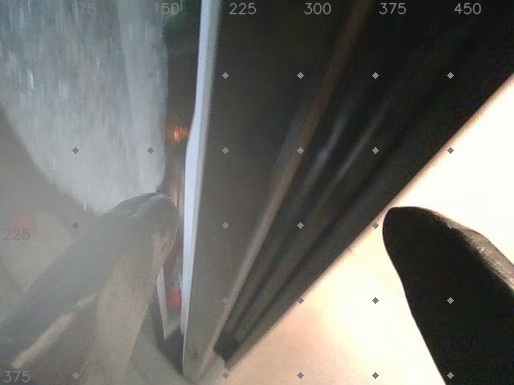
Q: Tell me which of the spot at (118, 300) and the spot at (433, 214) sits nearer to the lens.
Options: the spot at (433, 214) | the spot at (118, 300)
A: the spot at (118, 300)
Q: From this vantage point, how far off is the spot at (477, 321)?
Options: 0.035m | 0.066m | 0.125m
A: 0.066m
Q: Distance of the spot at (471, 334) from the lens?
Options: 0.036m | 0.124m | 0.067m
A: 0.067m
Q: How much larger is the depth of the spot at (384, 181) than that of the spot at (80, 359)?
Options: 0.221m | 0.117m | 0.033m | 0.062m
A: 0.062m
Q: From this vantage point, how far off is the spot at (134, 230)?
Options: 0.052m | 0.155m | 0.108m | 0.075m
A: 0.075m
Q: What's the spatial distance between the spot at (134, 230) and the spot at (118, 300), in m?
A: 0.016m
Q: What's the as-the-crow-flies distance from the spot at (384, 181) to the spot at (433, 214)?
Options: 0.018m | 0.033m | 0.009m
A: 0.033m
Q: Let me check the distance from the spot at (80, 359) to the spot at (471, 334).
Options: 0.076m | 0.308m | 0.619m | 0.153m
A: 0.076m
